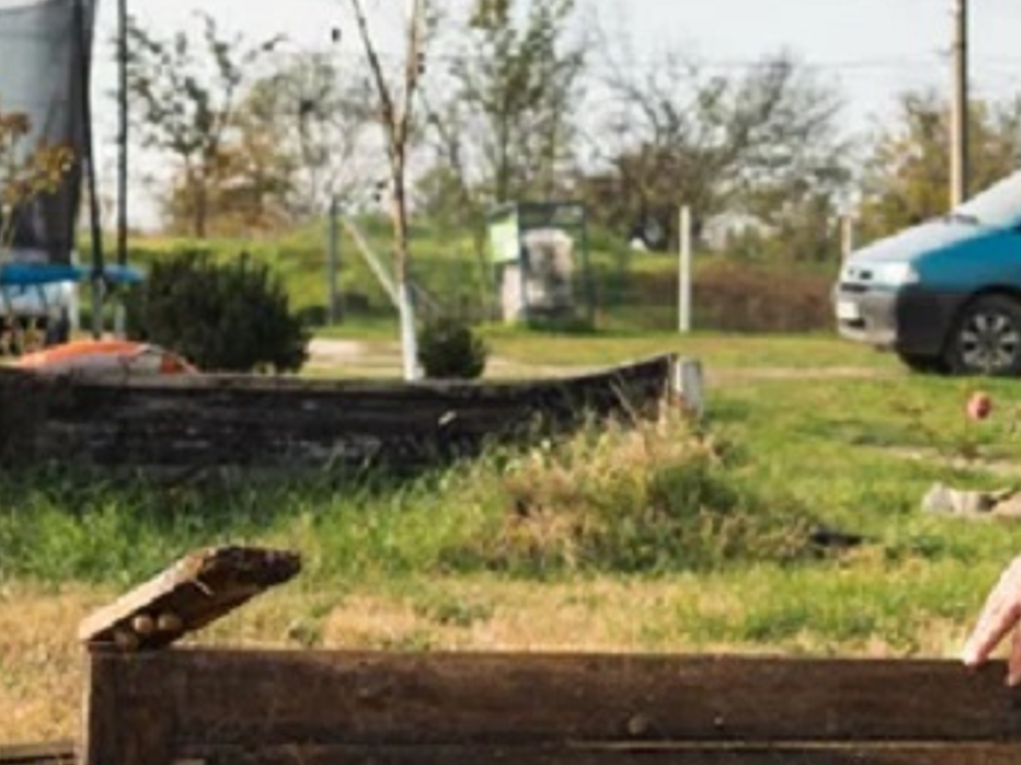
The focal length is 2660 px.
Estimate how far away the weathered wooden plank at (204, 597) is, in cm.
327.1
